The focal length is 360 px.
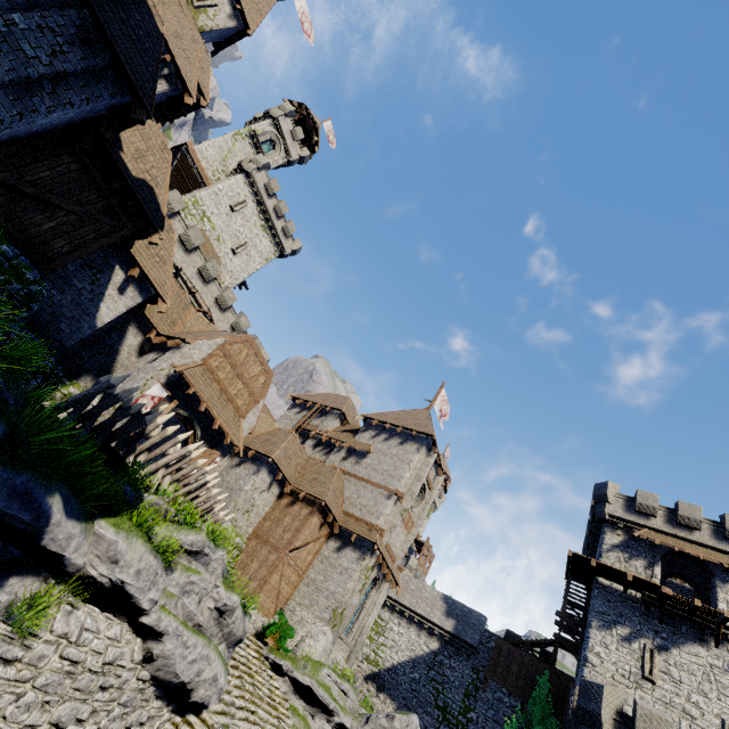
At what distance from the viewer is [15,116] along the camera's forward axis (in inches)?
300

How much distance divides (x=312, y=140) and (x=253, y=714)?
59594 millimetres

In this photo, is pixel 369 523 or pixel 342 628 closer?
pixel 342 628

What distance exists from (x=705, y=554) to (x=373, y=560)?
74.3 feet

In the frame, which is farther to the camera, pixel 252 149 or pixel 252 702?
pixel 252 149

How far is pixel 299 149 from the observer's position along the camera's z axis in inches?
1937

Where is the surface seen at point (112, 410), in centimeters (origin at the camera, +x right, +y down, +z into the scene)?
(-1060, 194, 1532)

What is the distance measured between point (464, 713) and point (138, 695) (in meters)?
29.6

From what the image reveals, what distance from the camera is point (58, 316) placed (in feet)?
44.1

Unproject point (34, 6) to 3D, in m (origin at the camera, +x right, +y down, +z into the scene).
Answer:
(-6.89, -7.49, 7.62)

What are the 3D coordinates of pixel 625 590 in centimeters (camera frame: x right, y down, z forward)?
(1767, 1528, 2464)

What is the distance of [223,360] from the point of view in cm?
1944

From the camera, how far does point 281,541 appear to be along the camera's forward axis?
2172 cm

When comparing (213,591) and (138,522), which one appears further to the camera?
(213,591)

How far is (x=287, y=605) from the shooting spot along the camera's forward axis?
21.6 metres

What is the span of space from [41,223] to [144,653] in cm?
1197

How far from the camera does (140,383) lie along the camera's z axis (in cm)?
1609

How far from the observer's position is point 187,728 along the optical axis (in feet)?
35.5

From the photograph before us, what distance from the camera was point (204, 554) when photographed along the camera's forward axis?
10.7 m

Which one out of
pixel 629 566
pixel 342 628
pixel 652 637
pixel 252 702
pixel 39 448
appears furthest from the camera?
pixel 629 566

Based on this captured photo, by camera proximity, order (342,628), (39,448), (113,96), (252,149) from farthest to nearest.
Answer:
(252,149), (342,628), (113,96), (39,448)

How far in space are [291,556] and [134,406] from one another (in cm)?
1553

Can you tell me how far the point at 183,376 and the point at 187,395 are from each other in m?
1.52
